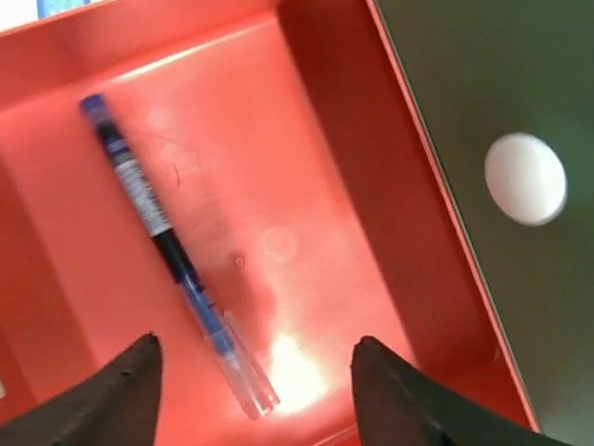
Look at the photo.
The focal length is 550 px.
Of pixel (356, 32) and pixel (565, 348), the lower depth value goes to pixel (565, 348).
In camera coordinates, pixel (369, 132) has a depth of 223 millimetres.
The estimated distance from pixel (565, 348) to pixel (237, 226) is 127 millimetres.
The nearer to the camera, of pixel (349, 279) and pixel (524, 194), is pixel (524, 194).
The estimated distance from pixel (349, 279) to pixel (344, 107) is 71 millimetres.
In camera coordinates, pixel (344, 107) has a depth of 222 millimetres.
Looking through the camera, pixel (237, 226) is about 223 millimetres away.
